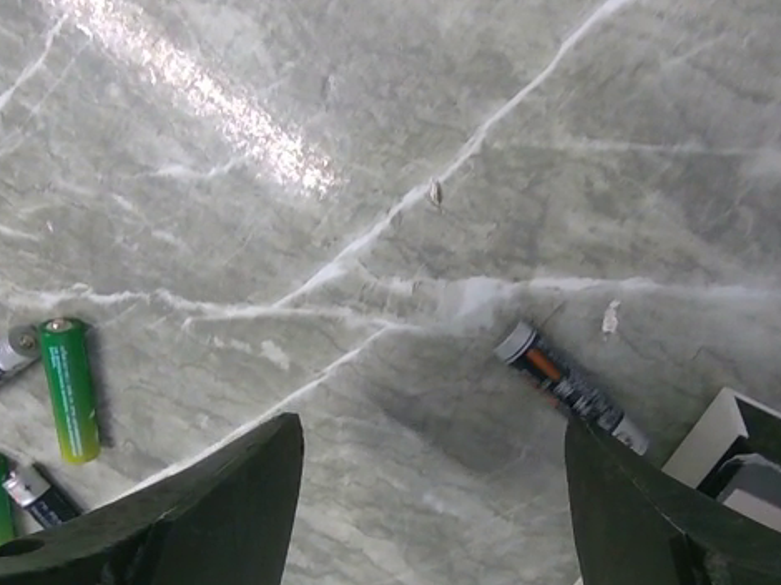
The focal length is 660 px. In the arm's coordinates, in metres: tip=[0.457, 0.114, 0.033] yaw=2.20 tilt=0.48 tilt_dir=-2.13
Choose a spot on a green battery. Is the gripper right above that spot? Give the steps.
Green battery: at (62, 334)
Spot straight below the gripper: (444, 398)
Offset right in the picture ≈ -0.101 m
Offset up in the picture ≈ 0.012 m
Picture right, in the arm's axes = (cos(yaw), sin(yaw)) = (cos(2.20), sin(2.20)) = (-0.589, 0.808)
Picture up, in the arm's axes = (-sin(yaw), cos(yaw)) = (-0.808, -0.589)
Move = offset right × picture right + offset up × picture up = -0.101 × (-0.589, 0.808) + 0.012 × (-0.808, -0.589) = (0.050, -0.089) m
Target = tip + move = (0.457, 0.114) + (0.050, -0.089) = (0.507, 0.025) m
Distance to move = √(0.050² + (-0.089)²) = 0.102 m
Lined up (within 0.02 m)? 0.102 ≥ 0.02, so no
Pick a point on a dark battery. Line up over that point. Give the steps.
Dark battery: at (527, 351)
Spot straight below the gripper: (444, 398)
Offset right in the picture ≈ 0.020 m
Offset up in the picture ≈ 0.015 m
Picture right, in the arm's axes = (cos(yaw), sin(yaw)) = (cos(2.20), sin(2.20)) = (-0.589, 0.808)
Picture up, in the arm's axes = (-sin(yaw), cos(yaw)) = (-0.808, -0.589)
Move = offset right × picture right + offset up × picture up = 0.020 × (-0.589, 0.808) + 0.015 × (-0.808, -0.589) = (-0.024, 0.007) m
Target = tip + move = (0.457, 0.114) + (-0.024, 0.007) = (0.433, 0.121) m
Distance to move = √((-0.024)² + 0.007²) = 0.025 m
Lined up before moving (within 0.02 m)? 0.025 ≥ 0.02, so no
